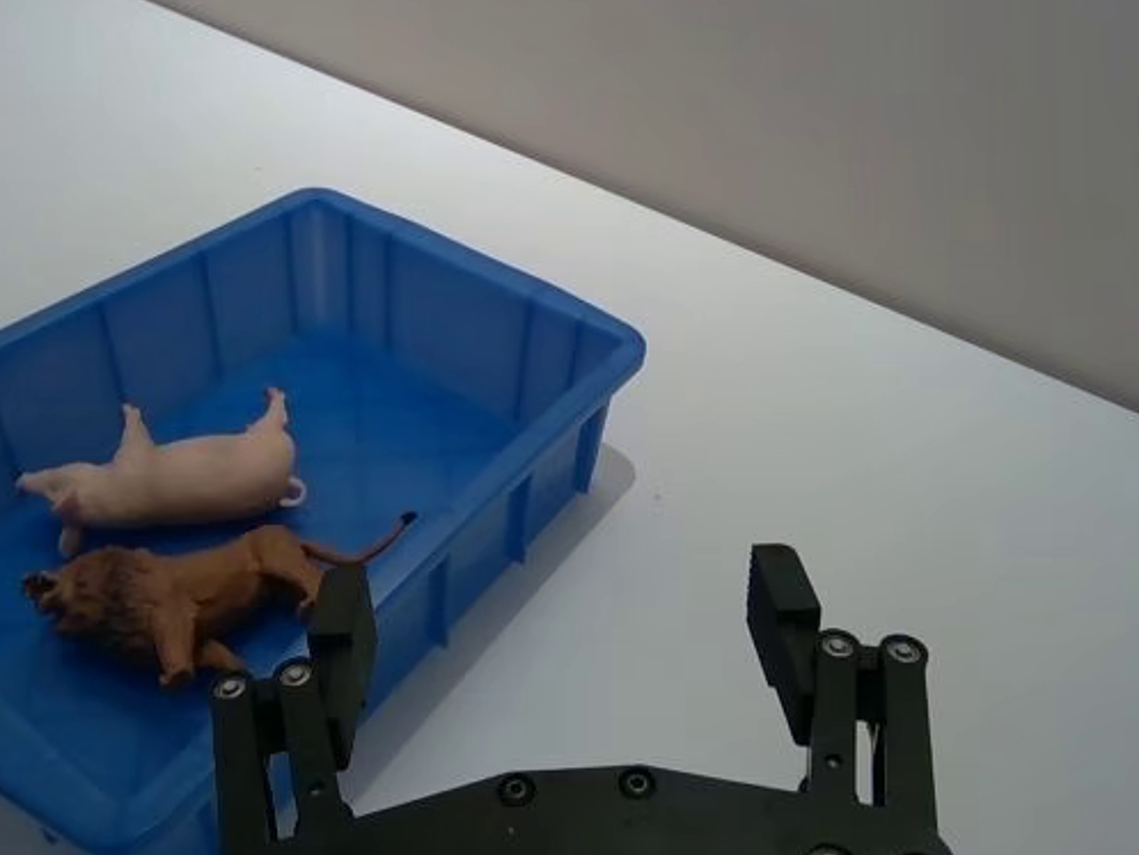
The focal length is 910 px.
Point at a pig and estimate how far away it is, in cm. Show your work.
Pixel: (209, 477)
Opposite edges: (35, 494), (290, 438)
Apparent size = √((290 − 35)² + (494 − 438)²) = 261 px
True size ≈ 8.9 cm
Depth = focal length × true size / apparent size = 910 × 8.9 / 261 = 31.0 cm
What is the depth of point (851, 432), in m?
0.42
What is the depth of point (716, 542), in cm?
36.2
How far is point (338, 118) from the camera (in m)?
0.63
